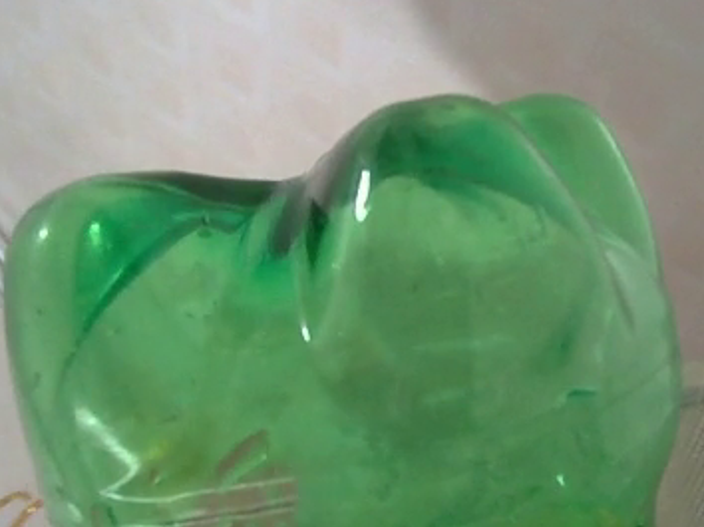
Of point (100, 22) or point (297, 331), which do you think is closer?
point (297, 331)

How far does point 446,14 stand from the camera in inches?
12.91

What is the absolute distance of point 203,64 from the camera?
0.425 metres

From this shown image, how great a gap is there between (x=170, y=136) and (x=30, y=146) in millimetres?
151

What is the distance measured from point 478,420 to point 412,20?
29.2 centimetres

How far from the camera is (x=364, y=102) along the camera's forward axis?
0.382 metres

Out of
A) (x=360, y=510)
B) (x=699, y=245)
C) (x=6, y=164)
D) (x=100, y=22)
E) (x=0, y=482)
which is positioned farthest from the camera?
(x=0, y=482)

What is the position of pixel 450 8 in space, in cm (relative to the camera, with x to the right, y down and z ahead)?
(4.1, -10.2, 32.6)

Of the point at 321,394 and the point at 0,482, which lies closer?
the point at 321,394

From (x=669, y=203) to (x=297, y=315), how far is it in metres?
0.289

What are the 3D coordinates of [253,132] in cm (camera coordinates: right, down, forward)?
(-5.1, -6.9, 43.9)

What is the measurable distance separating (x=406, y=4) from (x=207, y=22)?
4.51 inches

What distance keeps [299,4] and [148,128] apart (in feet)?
0.525

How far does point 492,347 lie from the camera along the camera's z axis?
0.243ft

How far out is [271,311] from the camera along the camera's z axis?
7.5cm

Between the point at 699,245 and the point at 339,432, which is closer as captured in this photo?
the point at 339,432

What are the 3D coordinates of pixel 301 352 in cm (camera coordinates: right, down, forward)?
(-0.5, 0.8, 7.3)

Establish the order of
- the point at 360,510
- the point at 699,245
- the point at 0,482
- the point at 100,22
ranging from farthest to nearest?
the point at 0,482 → the point at 100,22 → the point at 699,245 → the point at 360,510

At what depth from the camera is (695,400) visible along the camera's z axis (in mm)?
283

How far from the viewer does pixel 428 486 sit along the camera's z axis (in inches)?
2.71

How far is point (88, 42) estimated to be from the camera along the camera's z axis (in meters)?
0.466

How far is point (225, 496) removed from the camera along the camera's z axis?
0.226ft
